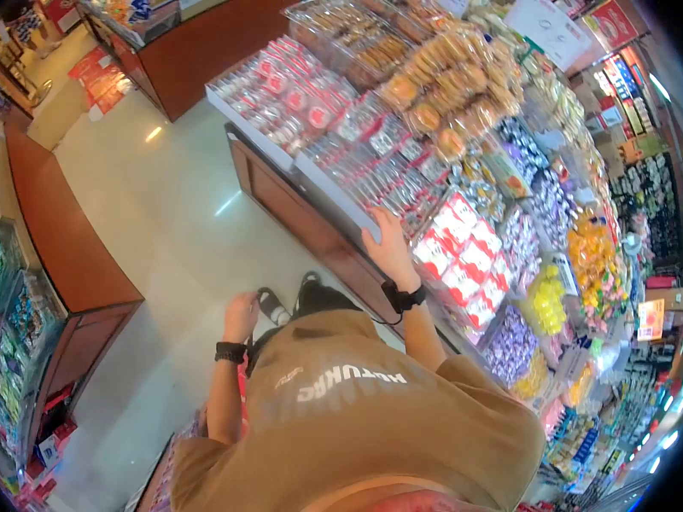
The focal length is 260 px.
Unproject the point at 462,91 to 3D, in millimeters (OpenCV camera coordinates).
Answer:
(292, -380, 475)

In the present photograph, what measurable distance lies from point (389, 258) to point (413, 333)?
0.15m

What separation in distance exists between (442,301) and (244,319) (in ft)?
1.94

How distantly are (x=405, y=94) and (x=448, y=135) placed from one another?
5.75 inches

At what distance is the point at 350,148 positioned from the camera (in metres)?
0.62

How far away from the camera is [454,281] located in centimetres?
63.5

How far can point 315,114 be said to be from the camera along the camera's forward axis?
0.62 meters

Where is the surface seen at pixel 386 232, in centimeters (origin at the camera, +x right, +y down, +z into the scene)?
(8.5, -4.3, 48.6)

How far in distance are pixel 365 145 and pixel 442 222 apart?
0.28 m

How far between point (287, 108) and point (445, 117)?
432 mm

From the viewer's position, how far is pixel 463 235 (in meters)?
0.67

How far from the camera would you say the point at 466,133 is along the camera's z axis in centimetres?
57.8

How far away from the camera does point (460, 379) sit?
12.61 inches

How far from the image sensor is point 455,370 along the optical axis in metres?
0.34

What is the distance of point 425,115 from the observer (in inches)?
22.52

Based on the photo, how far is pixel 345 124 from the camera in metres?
0.59

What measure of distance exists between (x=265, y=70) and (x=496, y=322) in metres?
1.16

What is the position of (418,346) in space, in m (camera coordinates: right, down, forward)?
(0.151, 0.173, 0.468)
